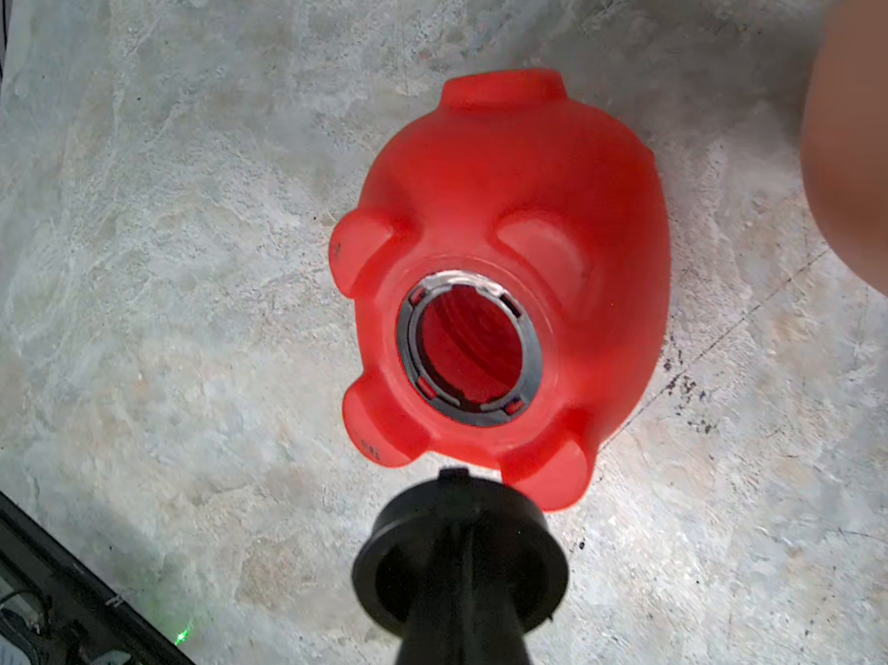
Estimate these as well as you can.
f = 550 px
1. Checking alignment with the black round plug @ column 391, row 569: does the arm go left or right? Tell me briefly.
Left, that's it.
